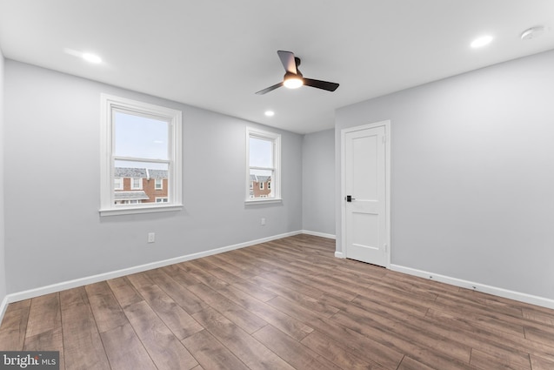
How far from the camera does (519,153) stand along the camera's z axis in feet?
7.99

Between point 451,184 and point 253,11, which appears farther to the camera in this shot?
point 451,184

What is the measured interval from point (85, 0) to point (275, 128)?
3820 millimetres

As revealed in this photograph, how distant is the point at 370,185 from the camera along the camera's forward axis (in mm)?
3560

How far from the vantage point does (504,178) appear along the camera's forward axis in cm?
251

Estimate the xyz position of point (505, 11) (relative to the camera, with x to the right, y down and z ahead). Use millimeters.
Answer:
(1793, -1357, 1791)

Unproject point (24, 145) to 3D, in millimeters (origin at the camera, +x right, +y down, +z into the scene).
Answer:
(-2742, -426, 2496)

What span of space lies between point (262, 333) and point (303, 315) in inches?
18.0

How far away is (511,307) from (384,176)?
1901 mm

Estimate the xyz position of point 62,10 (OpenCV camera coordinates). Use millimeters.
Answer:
(-1679, -1360, 1793)

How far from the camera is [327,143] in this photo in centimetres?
544

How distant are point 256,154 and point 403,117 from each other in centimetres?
289

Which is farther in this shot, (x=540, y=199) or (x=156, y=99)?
(x=156, y=99)

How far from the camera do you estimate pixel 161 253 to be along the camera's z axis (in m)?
3.48

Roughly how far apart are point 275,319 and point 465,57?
3.29 metres

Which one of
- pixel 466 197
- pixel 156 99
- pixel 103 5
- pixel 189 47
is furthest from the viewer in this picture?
pixel 156 99

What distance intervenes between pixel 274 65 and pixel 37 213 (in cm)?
312

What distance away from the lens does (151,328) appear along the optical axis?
1.96m

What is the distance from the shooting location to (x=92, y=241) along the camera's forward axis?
2890 mm

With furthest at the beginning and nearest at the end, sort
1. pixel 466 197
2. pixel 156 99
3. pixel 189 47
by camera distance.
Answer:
pixel 156 99 → pixel 466 197 → pixel 189 47

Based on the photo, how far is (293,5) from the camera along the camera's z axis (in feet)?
5.69

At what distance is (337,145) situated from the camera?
393cm

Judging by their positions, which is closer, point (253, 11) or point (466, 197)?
point (253, 11)
